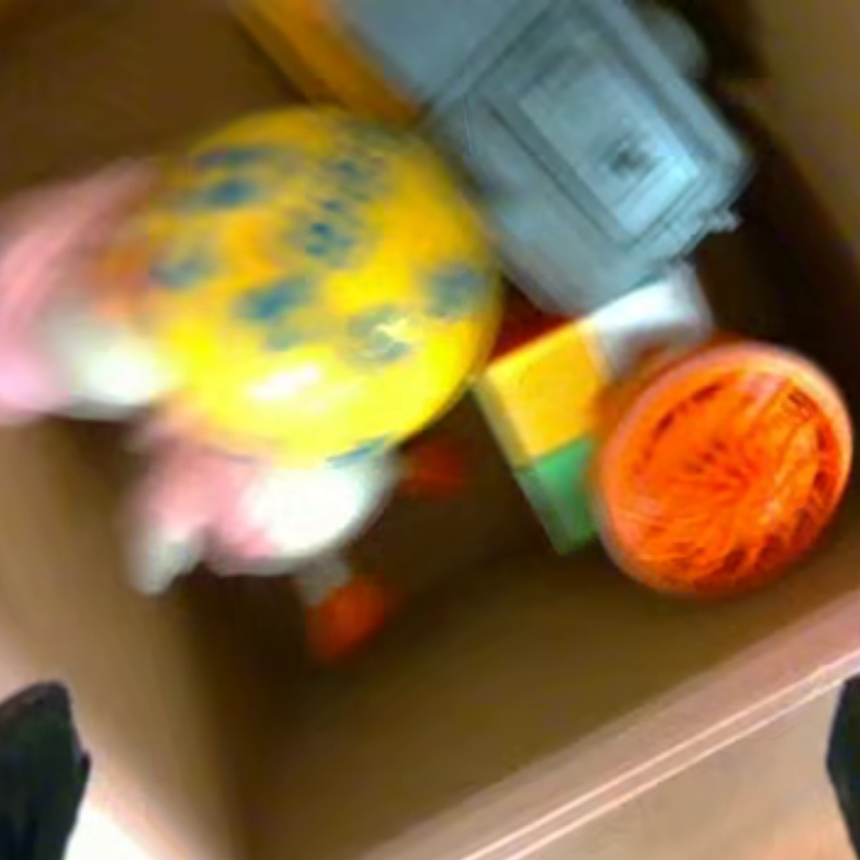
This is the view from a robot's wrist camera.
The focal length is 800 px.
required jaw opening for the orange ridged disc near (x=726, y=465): 5.4 cm
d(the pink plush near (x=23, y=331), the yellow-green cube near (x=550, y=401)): 11.2 cm
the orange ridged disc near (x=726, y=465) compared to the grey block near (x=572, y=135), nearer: the grey block
